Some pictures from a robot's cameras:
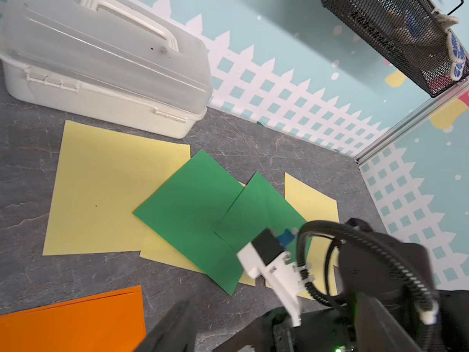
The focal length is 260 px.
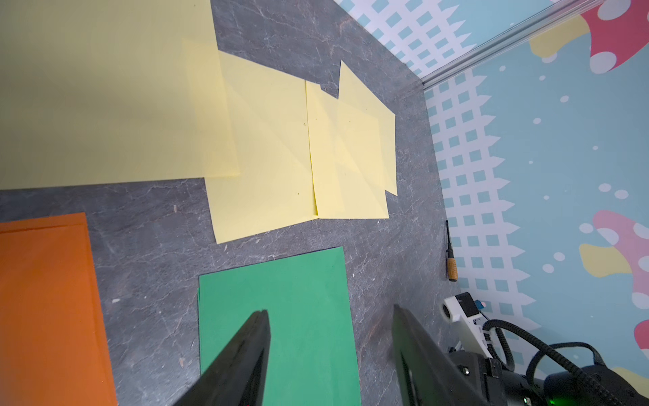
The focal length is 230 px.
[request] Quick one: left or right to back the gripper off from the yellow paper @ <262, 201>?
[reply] Right
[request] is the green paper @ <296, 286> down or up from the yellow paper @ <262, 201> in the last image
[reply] Down
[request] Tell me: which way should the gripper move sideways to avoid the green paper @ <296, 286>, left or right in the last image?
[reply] Right
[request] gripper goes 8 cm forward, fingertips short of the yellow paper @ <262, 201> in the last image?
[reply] Yep
